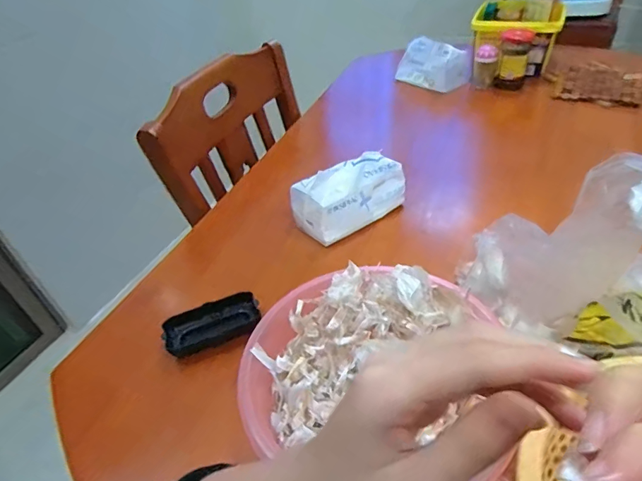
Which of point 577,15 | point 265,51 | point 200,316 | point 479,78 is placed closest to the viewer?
point 200,316

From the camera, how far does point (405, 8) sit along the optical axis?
1984mm

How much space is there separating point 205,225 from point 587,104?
80.2 centimetres

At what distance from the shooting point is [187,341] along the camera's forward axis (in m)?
0.509

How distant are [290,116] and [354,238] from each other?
0.471 metres

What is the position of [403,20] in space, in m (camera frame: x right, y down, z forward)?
(0.387, -1.036, 2.016)

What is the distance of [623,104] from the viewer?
2.844ft

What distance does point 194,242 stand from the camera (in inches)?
26.95

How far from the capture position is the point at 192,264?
0.648 meters

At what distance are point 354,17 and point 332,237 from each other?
5.985 feet

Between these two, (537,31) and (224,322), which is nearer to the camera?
(224,322)

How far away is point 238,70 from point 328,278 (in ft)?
1.922

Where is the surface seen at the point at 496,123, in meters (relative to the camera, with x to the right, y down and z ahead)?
(0.378, -0.252, 0.923)

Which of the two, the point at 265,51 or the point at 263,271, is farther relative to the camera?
the point at 265,51

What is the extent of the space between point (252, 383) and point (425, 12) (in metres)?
1.993

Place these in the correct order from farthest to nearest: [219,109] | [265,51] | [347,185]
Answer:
1. [265,51]
2. [219,109]
3. [347,185]

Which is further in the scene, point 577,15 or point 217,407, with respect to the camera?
point 577,15

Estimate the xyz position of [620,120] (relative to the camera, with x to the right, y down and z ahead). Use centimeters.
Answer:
(56.2, -22.5, 79.9)

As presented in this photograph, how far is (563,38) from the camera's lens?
115.6 cm

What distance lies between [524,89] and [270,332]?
871 mm

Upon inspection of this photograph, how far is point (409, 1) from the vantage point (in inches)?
76.22

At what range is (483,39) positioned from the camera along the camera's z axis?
3.232 ft

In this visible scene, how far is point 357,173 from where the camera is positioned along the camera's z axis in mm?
632
